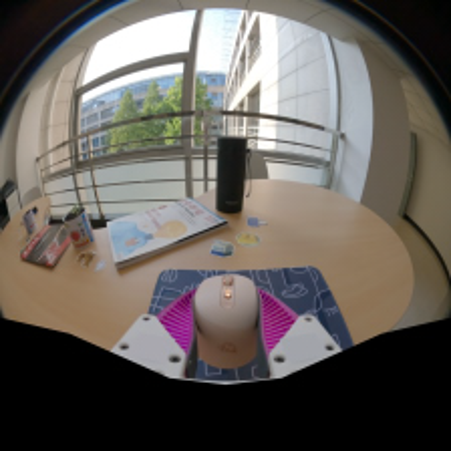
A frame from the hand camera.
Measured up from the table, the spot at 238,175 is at 118 mm.
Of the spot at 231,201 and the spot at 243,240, the spot at 231,201 is higher.
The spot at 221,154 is 174 mm above the table.
